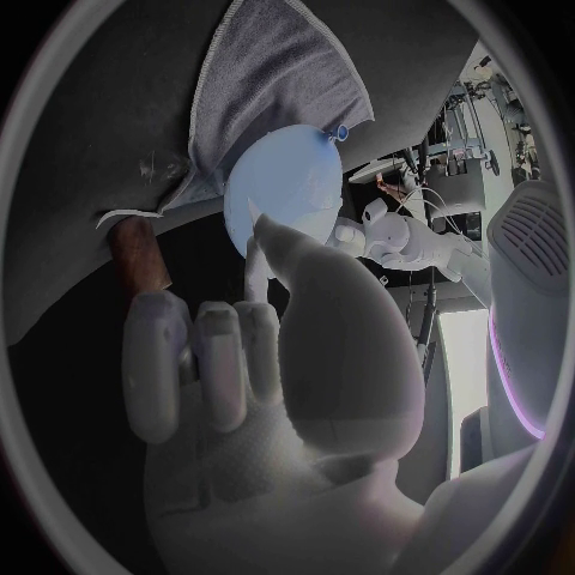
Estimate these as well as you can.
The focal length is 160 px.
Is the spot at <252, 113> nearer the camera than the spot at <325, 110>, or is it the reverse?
the spot at <252, 113>
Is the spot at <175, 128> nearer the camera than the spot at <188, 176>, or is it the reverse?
the spot at <175, 128>
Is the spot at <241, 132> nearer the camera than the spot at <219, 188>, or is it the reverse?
the spot at <241, 132>
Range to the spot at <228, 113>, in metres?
0.11 meters
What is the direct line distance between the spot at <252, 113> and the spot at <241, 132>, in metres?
0.02 meters
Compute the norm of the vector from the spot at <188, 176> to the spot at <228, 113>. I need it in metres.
0.11 meters
